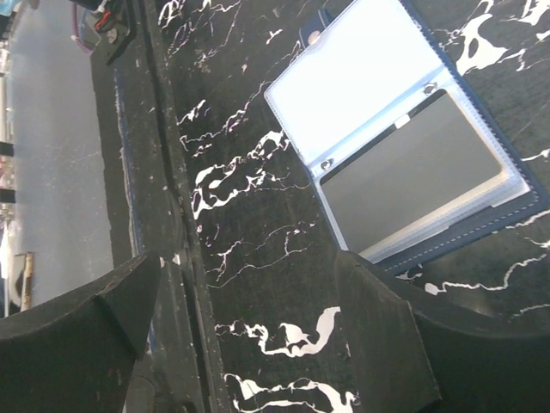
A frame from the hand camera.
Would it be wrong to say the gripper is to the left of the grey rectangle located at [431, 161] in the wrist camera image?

no

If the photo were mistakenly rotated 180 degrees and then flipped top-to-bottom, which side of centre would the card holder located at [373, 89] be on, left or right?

left

